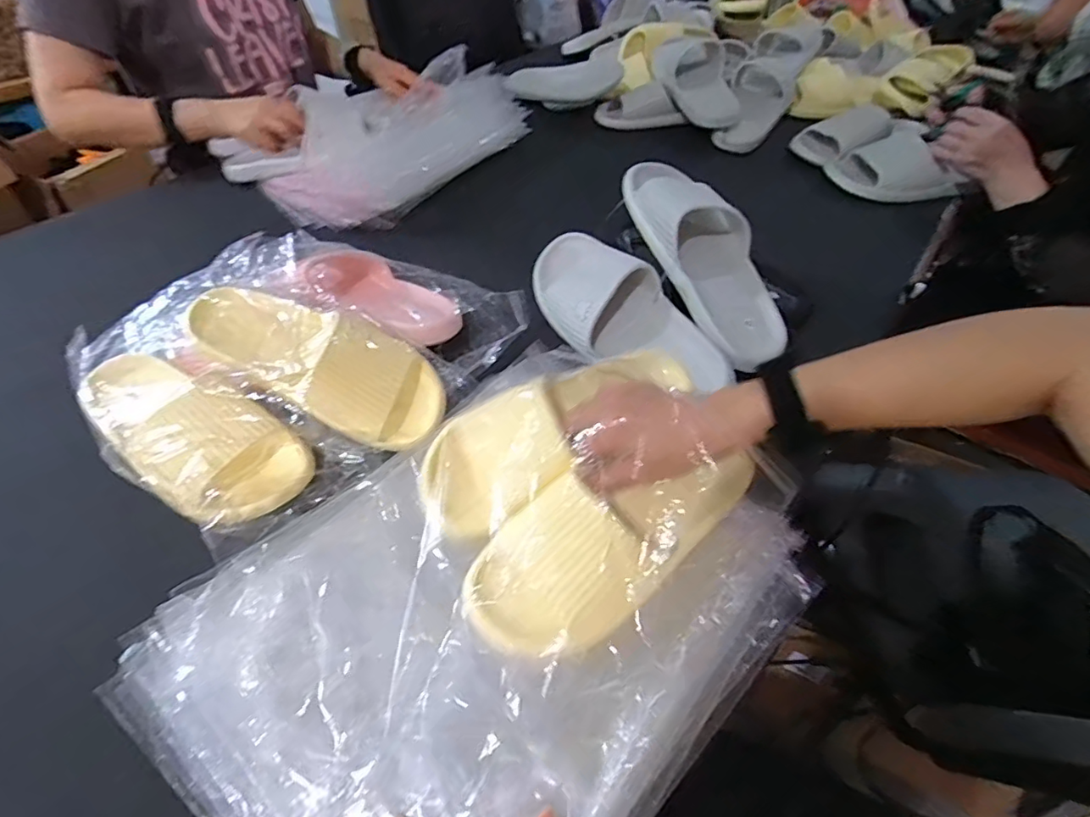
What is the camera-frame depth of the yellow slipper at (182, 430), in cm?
47.3
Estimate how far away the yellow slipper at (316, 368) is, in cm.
50.4
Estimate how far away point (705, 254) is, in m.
0.555
